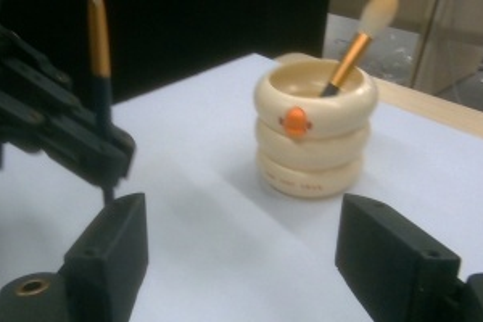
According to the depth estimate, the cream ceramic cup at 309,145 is 282 mm from the camera.
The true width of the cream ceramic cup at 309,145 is 96 mm.
